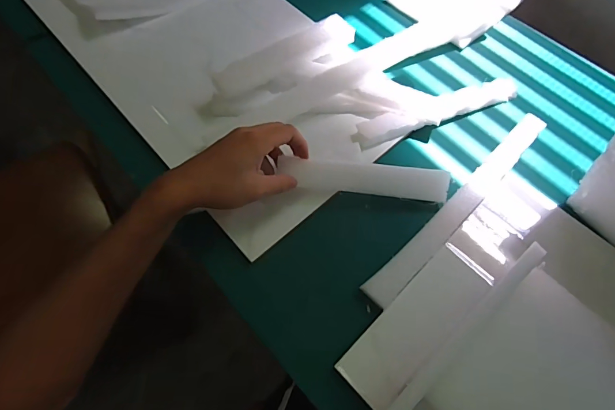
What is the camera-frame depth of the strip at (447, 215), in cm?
46.3
